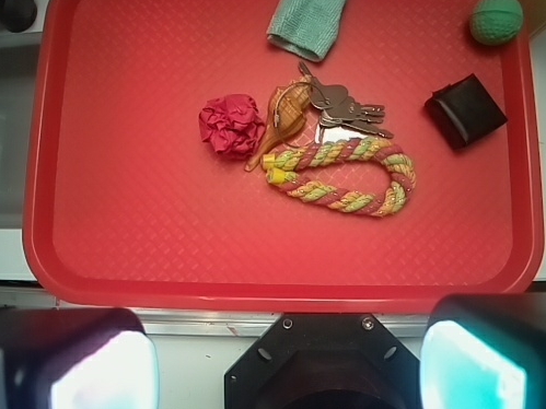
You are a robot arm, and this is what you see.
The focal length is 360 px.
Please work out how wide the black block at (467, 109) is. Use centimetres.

5 centimetres

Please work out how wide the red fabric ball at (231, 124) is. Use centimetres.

5 centimetres

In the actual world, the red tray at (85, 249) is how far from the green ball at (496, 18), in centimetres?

37 centimetres

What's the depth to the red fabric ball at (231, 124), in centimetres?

27 centimetres

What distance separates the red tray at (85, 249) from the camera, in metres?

0.29 metres

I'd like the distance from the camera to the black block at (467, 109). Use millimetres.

269 millimetres

